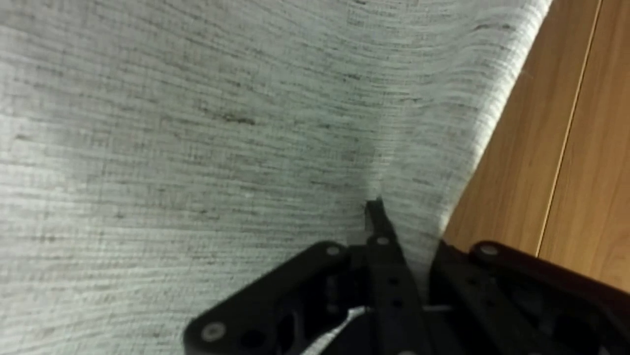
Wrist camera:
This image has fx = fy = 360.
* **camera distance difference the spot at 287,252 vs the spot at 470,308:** 8.5 cm
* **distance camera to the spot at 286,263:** 11.4 cm
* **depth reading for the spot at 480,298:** 9.1 cm
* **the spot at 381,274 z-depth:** 10.1 cm
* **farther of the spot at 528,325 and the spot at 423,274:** the spot at 423,274
